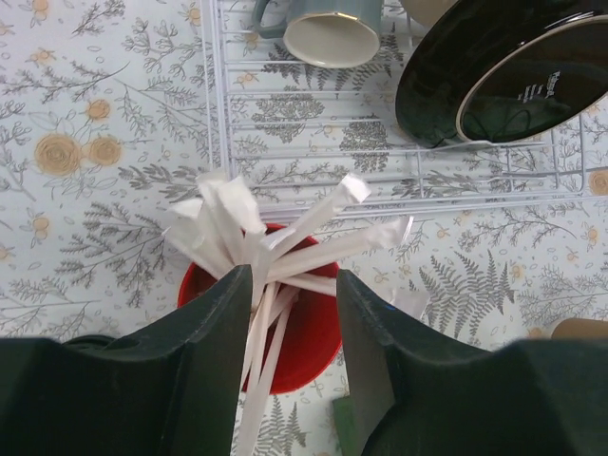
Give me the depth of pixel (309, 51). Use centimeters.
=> 35.0 centimeters
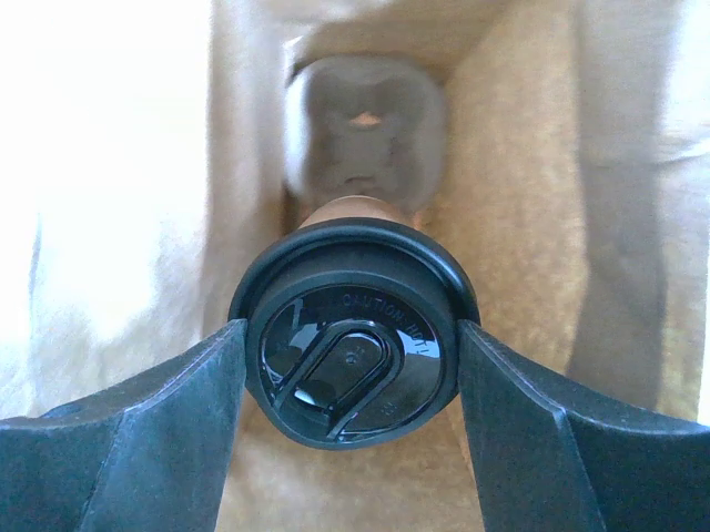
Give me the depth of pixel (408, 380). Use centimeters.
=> 10.5 centimeters
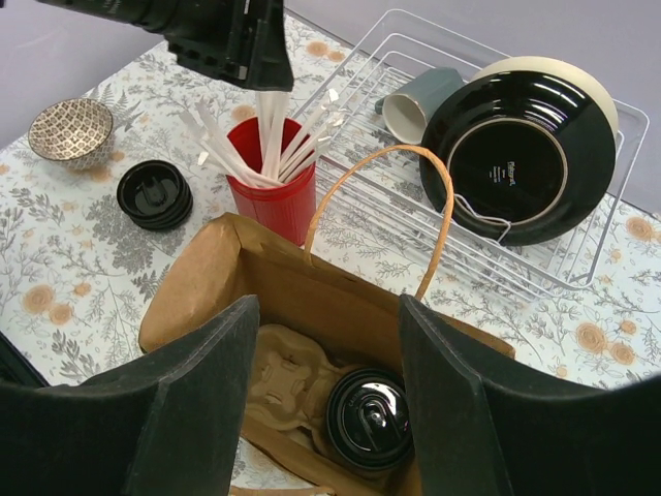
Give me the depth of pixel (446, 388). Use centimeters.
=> 8.6 centimeters
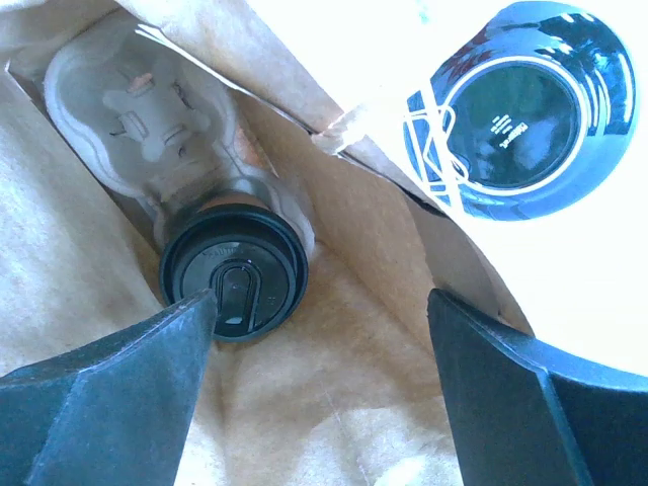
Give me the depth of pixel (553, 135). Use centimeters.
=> 38.0 centimeters
